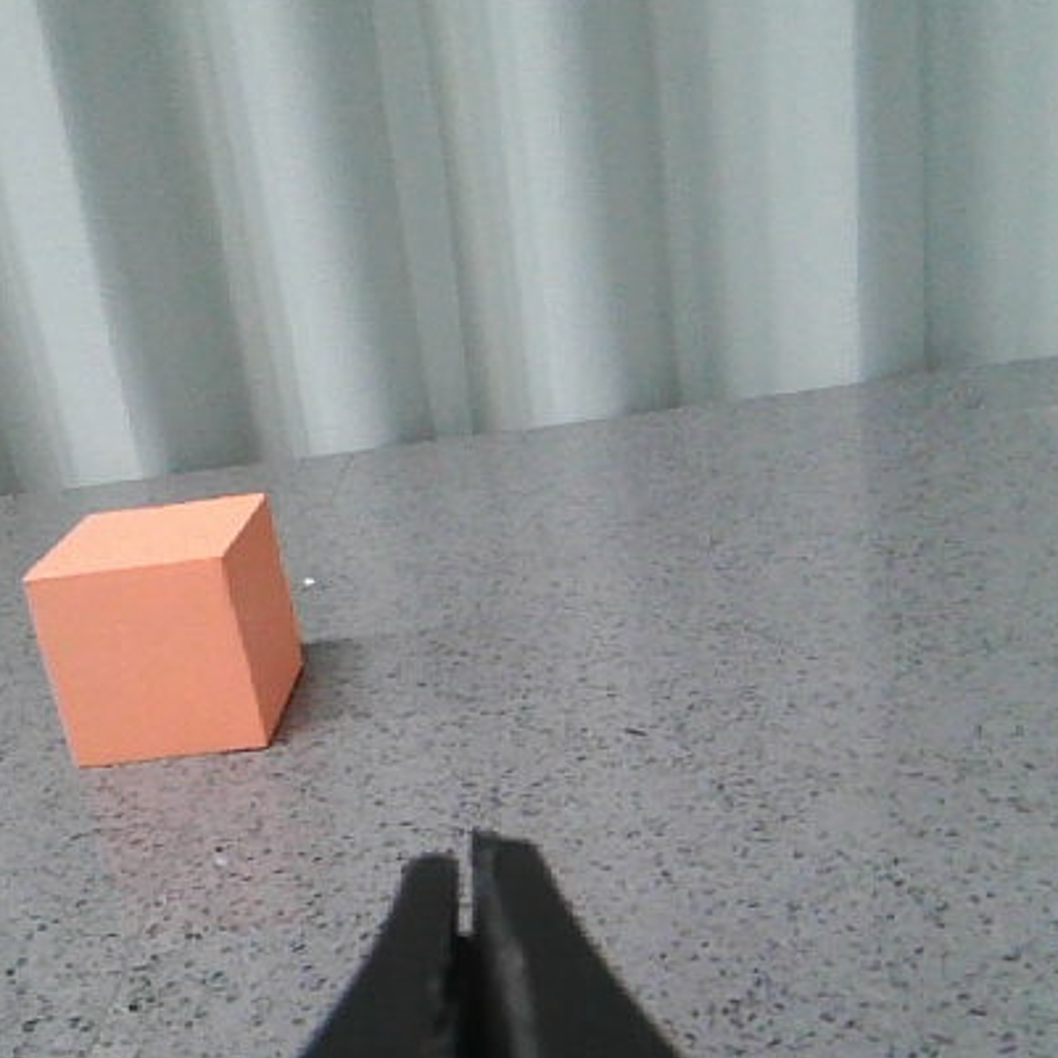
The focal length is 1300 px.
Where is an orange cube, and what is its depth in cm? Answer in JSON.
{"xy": [162, 613], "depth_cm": 37.8}
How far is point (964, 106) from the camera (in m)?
0.649
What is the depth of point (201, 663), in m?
0.382
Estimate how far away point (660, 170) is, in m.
0.665
